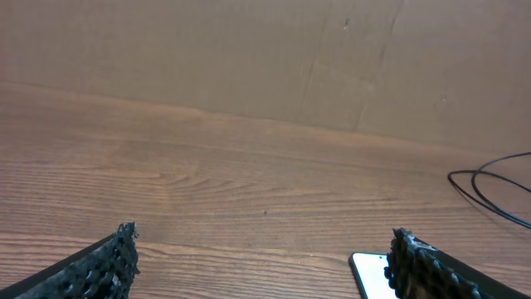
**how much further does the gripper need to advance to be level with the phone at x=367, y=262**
15.0 cm

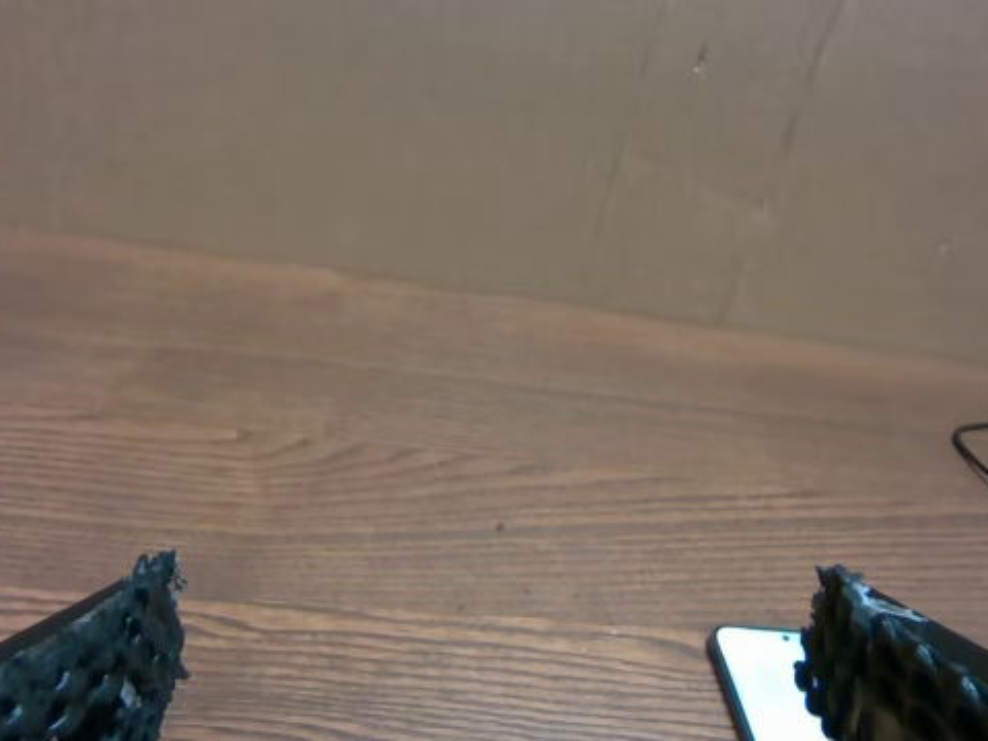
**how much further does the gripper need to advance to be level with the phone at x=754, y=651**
15.0 cm

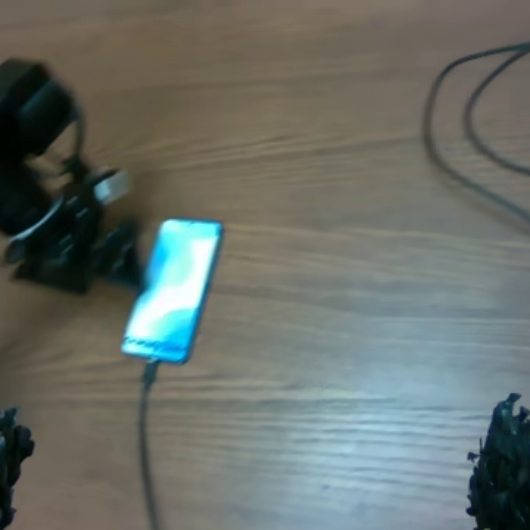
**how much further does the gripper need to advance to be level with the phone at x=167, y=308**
36.5 cm

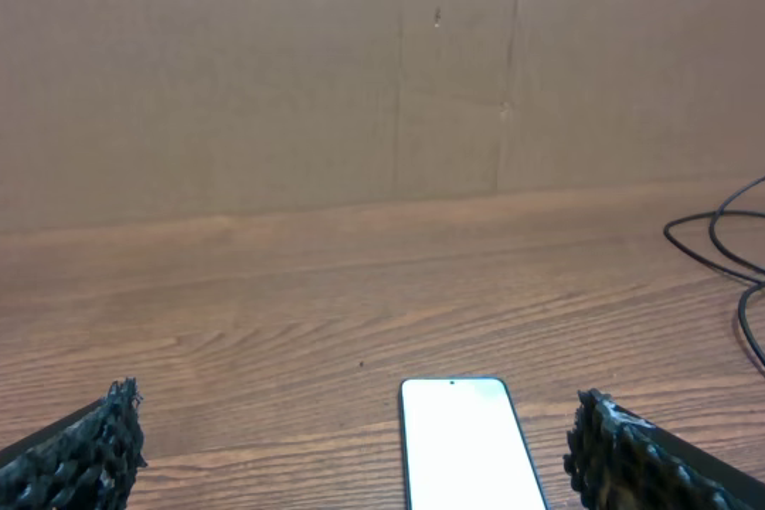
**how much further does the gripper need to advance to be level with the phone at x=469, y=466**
11.9 cm

